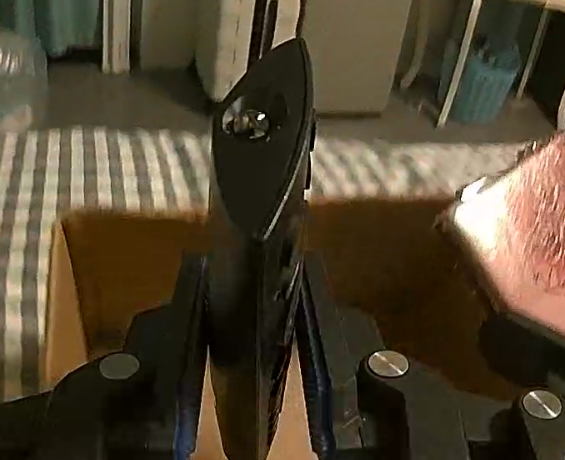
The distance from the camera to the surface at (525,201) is 13 cm.
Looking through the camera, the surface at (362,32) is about 166 cm away.
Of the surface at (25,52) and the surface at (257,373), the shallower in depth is the surface at (257,373).
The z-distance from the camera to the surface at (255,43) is 158 cm.
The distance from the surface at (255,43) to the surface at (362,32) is 39 cm.
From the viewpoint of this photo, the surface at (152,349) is 9 cm away.
